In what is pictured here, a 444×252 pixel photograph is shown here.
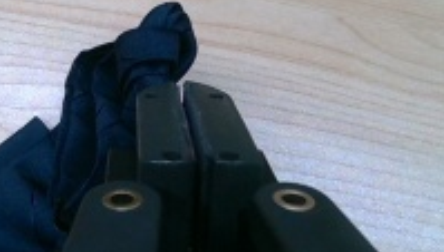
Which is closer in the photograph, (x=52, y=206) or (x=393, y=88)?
(x=52, y=206)

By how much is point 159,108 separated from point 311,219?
0.132ft

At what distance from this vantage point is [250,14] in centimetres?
17.5

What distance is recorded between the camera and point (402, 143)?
0.515ft

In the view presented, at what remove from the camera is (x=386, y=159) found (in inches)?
6.07

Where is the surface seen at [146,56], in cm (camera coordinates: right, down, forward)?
(-2.1, -1.9, 12.9)

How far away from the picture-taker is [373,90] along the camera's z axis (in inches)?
6.48

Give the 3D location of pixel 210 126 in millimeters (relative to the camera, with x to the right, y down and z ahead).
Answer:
(-2, 0, 93)

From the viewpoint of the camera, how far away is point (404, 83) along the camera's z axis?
0.17m

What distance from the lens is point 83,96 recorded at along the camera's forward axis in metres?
0.14

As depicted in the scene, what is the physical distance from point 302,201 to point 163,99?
0.04 metres

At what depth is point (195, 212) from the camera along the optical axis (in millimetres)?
86

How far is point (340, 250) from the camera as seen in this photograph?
65 millimetres

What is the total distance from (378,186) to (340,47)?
49 millimetres

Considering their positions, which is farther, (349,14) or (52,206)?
(349,14)

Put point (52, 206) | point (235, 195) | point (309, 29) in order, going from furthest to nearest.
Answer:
point (309, 29), point (52, 206), point (235, 195)

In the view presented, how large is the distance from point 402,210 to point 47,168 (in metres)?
0.10

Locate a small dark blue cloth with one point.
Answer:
[94, 121]
